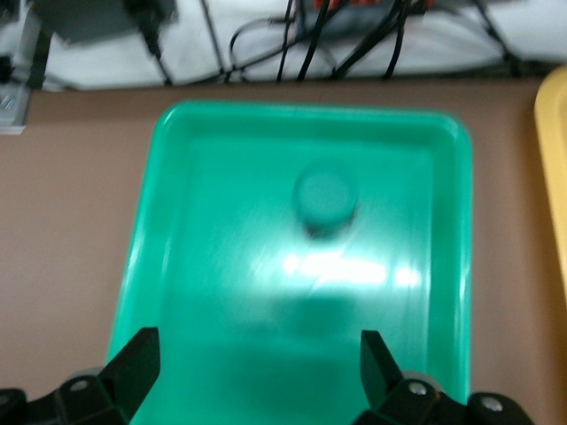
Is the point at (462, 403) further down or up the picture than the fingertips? Down
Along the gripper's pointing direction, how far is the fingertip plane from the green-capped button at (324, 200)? 5.2 cm
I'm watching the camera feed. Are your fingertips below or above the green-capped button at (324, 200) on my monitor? Below
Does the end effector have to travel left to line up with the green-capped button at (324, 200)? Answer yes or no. No
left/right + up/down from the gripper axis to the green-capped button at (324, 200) 3.5 cm right, 6.2 cm up
